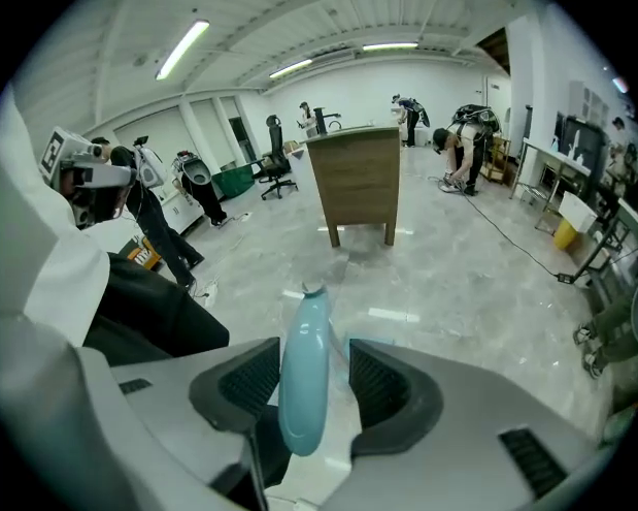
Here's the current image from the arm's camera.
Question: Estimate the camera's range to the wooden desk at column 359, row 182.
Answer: 0.844 meters

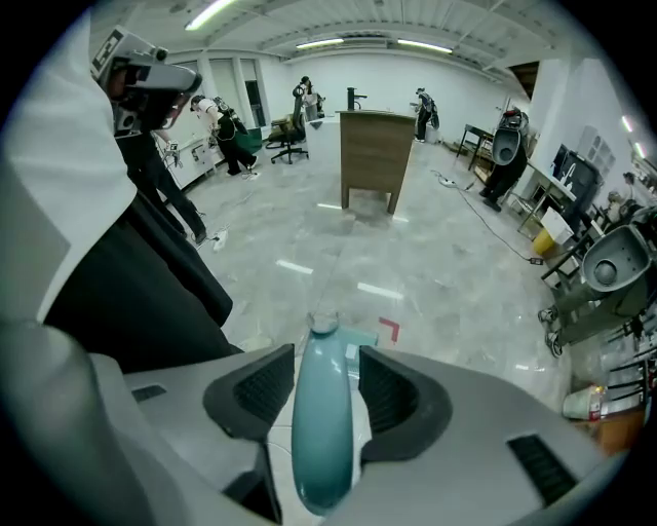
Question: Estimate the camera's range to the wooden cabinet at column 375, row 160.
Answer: 0.947 meters

